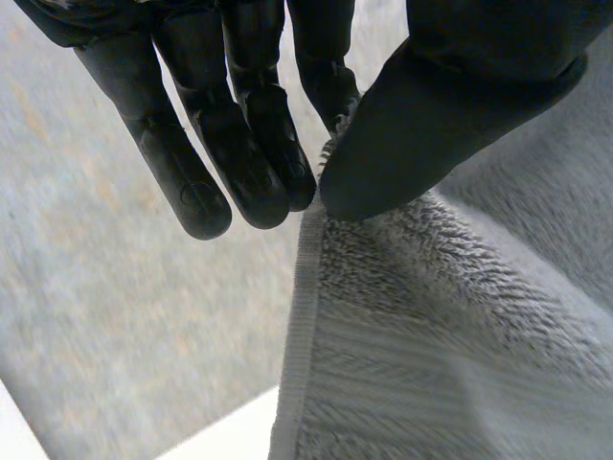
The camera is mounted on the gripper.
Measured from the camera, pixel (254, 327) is 27 in away.
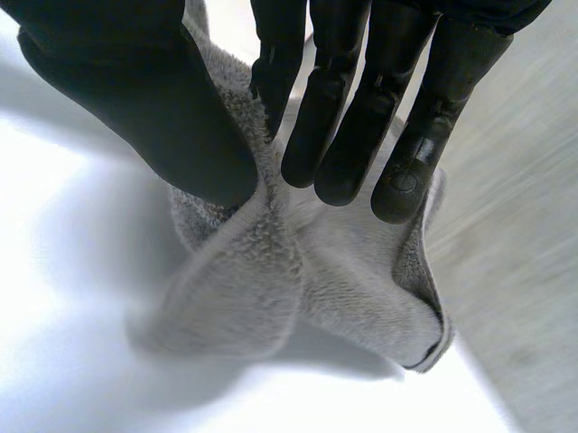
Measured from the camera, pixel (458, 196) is 24 in away.
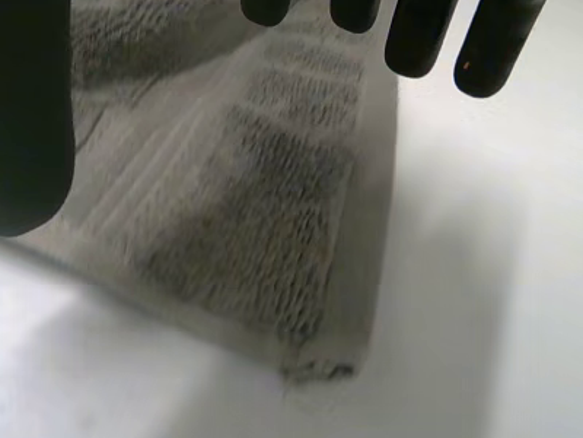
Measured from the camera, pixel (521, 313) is 7 in away.
